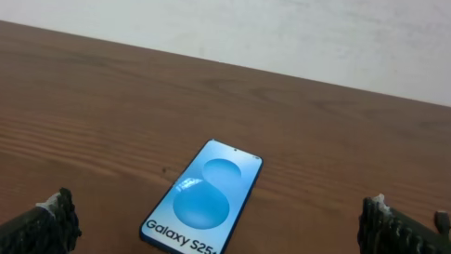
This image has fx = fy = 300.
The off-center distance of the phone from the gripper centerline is 2.9 cm to the left.
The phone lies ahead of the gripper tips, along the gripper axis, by 12.5 cm.
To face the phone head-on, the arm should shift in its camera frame down.
